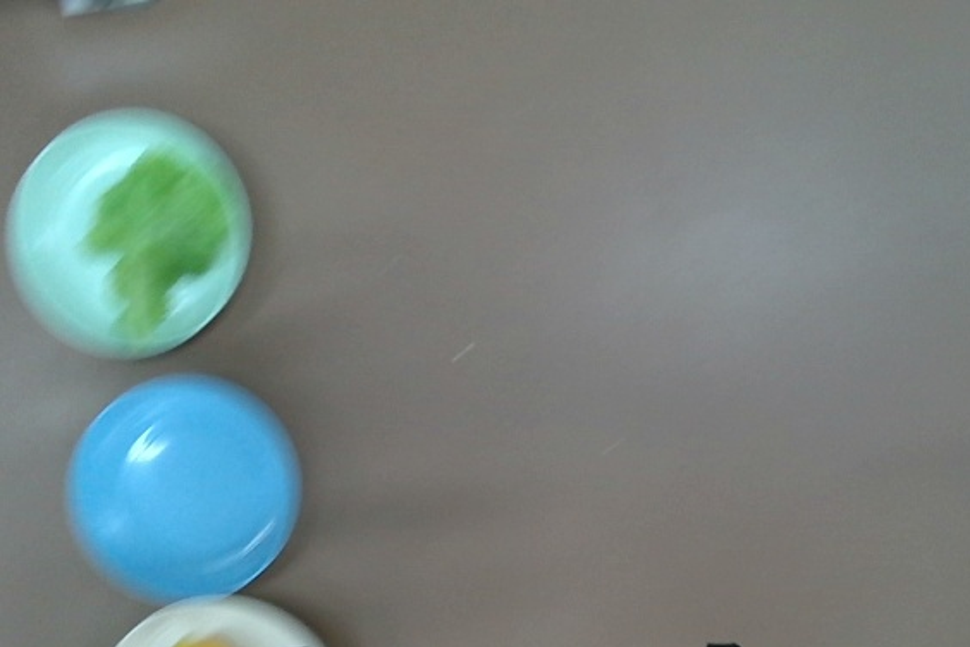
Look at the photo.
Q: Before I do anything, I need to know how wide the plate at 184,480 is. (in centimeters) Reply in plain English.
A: Approximately 19.6 centimeters.
